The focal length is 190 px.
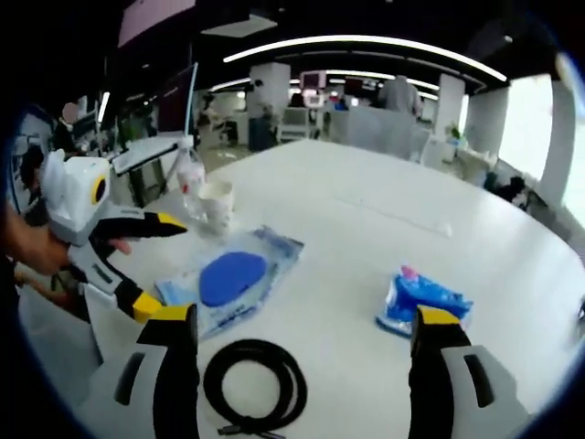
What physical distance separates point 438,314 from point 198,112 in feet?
18.191

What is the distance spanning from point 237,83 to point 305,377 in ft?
19.362

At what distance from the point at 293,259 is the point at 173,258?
0.711 feet

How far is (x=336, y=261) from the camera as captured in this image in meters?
0.299

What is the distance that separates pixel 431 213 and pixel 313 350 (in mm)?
441

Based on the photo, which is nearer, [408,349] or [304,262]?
[408,349]

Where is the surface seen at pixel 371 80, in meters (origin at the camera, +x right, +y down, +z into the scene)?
(1.158, -2.327, 2.410)

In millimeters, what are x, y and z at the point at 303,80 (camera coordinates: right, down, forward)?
(50, -2543, 2815)

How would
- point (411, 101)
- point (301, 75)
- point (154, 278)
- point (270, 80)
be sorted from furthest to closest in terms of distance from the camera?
point (270, 80) > point (301, 75) > point (411, 101) > point (154, 278)

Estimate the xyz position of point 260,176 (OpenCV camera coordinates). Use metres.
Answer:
(-0.125, -0.138, 0.570)

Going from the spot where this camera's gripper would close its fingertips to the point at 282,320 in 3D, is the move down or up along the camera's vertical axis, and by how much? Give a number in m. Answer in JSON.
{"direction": "down", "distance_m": 0.065}

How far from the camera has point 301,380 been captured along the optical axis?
0.477ft

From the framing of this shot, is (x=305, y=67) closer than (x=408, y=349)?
No

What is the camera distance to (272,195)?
1.560ft

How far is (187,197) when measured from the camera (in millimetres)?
345

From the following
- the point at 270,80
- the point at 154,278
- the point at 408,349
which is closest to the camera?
the point at 408,349

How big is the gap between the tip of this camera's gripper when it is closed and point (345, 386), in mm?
124

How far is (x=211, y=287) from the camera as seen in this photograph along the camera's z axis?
0.235m

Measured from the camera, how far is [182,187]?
1.107 feet

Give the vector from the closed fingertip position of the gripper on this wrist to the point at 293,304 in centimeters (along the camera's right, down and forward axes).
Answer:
(-2.1, 5.0, 10.8)

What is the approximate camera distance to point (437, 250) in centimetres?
31.5

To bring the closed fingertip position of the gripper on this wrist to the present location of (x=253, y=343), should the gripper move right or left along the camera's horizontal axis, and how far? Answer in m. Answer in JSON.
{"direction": "left", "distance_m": 0.064}

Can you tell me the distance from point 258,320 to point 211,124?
179.00 inches

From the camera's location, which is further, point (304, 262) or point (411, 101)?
point (411, 101)

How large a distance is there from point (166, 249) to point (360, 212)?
0.412 meters

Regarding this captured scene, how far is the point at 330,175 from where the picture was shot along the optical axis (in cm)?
59.1

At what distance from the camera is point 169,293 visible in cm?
20.5
